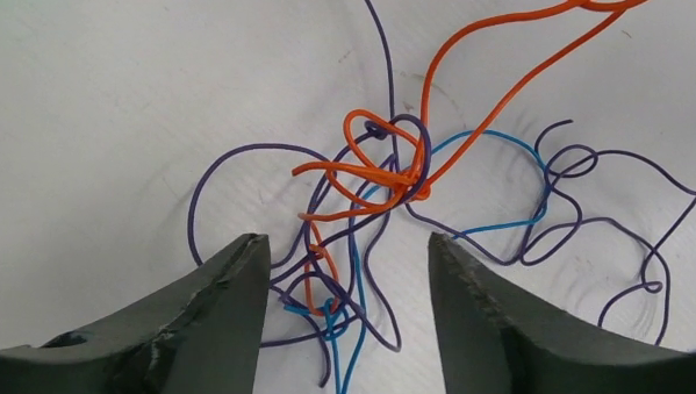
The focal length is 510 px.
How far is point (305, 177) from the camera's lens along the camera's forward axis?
21.2cm

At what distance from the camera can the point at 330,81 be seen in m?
0.220

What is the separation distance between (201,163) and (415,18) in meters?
0.120

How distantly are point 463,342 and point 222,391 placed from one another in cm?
5.0

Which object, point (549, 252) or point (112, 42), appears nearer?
point (112, 42)

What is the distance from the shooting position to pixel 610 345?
0.069m

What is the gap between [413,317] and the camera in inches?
8.61

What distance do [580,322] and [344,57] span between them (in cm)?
16.6

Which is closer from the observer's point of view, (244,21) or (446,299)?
(446,299)

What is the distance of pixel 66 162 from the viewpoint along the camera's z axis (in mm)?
187

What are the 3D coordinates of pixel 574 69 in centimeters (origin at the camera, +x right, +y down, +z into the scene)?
(11.8, -6.6, 25.8)

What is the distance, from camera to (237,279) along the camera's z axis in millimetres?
112

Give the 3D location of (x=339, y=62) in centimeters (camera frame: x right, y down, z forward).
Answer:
(-0.4, -6.0, 22.2)

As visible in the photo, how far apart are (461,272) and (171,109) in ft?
0.461

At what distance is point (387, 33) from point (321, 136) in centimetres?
6.0

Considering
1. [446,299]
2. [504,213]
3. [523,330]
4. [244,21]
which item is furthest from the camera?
[504,213]

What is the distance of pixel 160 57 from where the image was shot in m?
0.201

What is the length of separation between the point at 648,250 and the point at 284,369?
19.4 centimetres

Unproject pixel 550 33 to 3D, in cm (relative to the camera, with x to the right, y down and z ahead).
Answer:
(10.5, -8.5, 25.6)

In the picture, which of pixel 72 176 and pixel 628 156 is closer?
pixel 72 176

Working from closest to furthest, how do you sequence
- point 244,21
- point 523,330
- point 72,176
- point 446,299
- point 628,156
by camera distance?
point 523,330, point 446,299, point 72,176, point 244,21, point 628,156

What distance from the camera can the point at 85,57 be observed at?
0.193m

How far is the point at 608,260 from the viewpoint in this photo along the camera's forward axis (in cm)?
25.1
